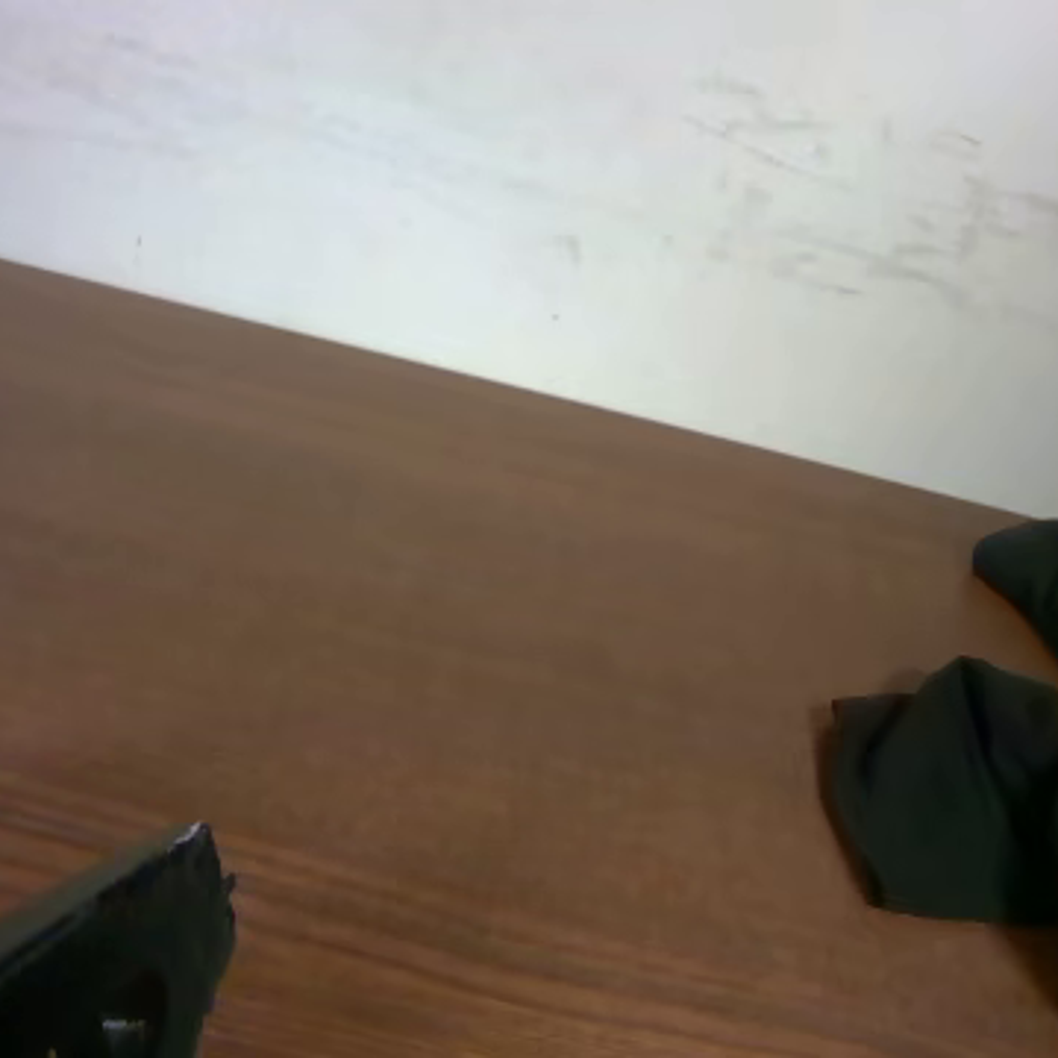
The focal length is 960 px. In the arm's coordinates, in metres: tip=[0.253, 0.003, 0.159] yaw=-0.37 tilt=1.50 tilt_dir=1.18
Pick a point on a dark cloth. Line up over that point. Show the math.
Dark cloth: pixel (1009, 780)
Spot straight below the gripper: below the image
Error right in the image ≈ 0.165 m
Error up in the image ≈ 0.203 m
Image right, in the arm's axes = (cos(yaw), sin(yaw)) = (cos(-0.37), sin(-0.37)) = (0.932, -0.362)
Image up, in the arm's axes = (-sin(yaw), cos(yaw)) = (0.362, 0.932)
Move = error right × image right + error up × image up = 0.165 × (0.932, -0.362) + 0.203 × (0.362, 0.932) = (0.227, 0.129) m
New position = tip + move = (0.253, 0.003) + (0.227, 0.129) = (0.480, 0.132) m
Length of the move = √(0.227² + 0.129²) = 0.261 m
Already lined up (within 0.02 m)? 0.261 ≥ 0.02, so no
